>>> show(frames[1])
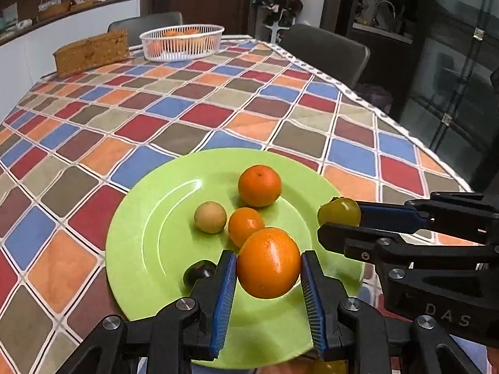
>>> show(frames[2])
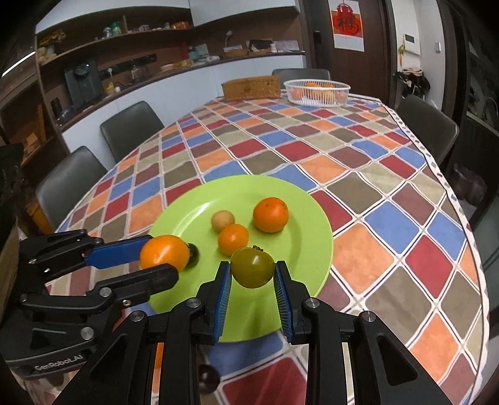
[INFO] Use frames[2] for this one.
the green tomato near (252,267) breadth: 3cm
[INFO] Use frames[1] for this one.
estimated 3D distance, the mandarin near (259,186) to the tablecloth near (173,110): 25cm
